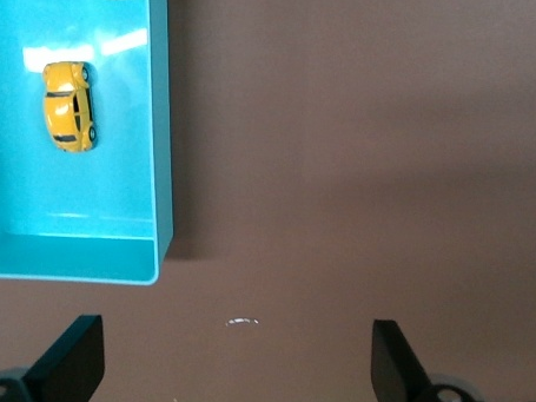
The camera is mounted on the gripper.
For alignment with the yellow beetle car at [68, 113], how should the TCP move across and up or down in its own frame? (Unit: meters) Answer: 0.214 meters left, 0.097 meters up
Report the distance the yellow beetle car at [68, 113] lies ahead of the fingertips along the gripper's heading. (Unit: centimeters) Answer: about 35.8 centimeters
